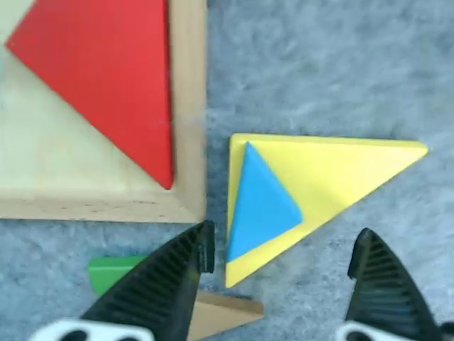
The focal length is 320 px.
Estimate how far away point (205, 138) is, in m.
0.115
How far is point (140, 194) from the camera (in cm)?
12.1
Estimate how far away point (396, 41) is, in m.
0.101
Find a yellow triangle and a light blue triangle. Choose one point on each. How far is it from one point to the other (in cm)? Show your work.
Yellow triangle: pixel (327, 173), depth: about 11.1 cm
Light blue triangle: pixel (267, 212), depth: about 11.2 cm
Offset in the image plane: about 2.5 cm
Depth offset = 11.2 - 11.1 = 0.1 cm
Distance = sqrt(offset in the image plane^2 + depth offset^2) = sqrt(2.5^2 + 0.1^2) = 2.5 cm
